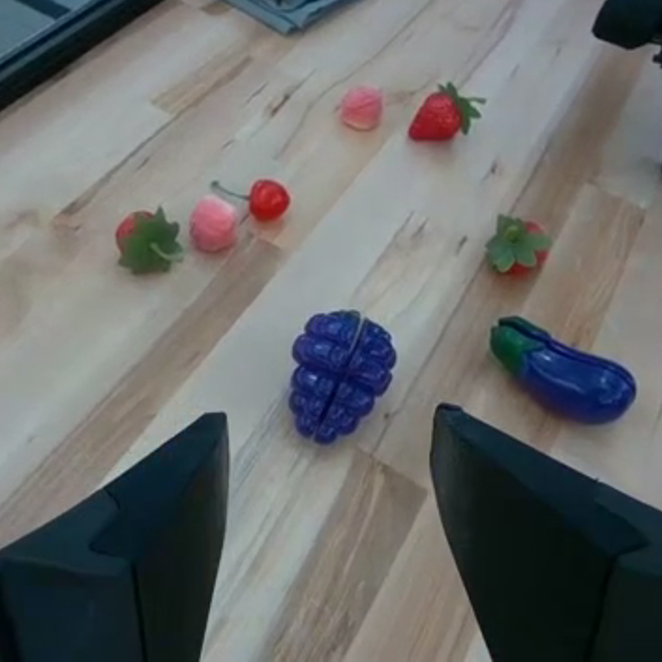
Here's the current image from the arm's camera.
What is the Euclidean distance from the gripper fingertips to the red strawberry seen at <445, 115>, in centimetres? Number only.
Answer: 35.8
Compute the distance along the gripper's forward axis from the finger tips to the eggplant seen at <584, 387>. Use centimetres. Number only.
Answer: 17.5
What is the projected distance from the fingertips to the roundish purple fruit along the approach direction, in centimetres? Number only.
Answer: 16.2
